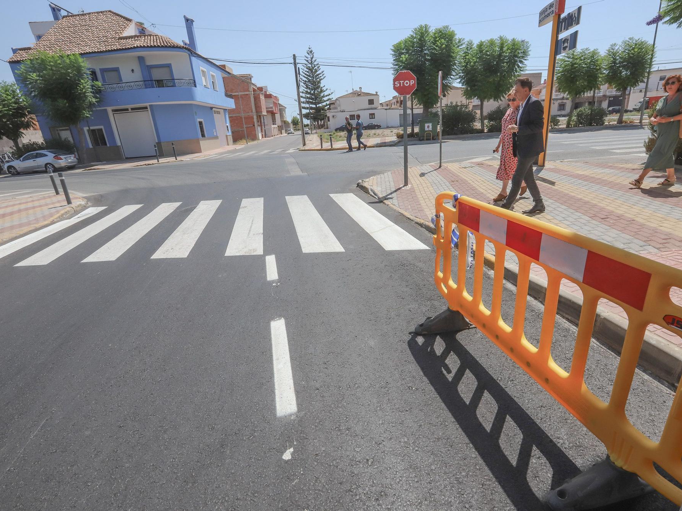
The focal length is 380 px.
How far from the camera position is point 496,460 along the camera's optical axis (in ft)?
6.57

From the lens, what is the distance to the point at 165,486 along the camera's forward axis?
2.04 m

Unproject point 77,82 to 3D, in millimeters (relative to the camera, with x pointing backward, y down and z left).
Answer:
(-26007, -11454, 17399)

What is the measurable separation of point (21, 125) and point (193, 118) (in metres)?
11.5

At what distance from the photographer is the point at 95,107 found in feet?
94.0

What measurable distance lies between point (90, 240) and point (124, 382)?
5240mm

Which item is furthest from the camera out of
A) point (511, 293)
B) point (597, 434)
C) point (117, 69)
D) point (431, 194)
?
point (117, 69)

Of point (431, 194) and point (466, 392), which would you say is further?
point (431, 194)

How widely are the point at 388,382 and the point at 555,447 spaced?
1.08 m

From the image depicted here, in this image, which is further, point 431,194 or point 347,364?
point 431,194

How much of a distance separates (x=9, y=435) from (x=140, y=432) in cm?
87

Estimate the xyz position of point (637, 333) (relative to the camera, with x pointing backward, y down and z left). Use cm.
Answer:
(-157, 34, -128)

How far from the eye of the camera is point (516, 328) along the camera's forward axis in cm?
240

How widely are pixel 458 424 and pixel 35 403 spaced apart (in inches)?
116

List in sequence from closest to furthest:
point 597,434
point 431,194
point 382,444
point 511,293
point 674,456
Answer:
point 674,456 < point 597,434 < point 382,444 < point 511,293 < point 431,194

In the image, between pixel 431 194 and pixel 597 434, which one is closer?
pixel 597 434

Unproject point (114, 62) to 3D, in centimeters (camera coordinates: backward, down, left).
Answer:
(-2930, -1449, 1687)

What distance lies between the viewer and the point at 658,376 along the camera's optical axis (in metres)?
2.49

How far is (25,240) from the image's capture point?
7474mm

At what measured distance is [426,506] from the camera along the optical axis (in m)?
1.81

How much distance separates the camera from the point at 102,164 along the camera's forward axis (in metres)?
27.2

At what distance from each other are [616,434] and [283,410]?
1849 mm

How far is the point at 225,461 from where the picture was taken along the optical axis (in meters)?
2.15
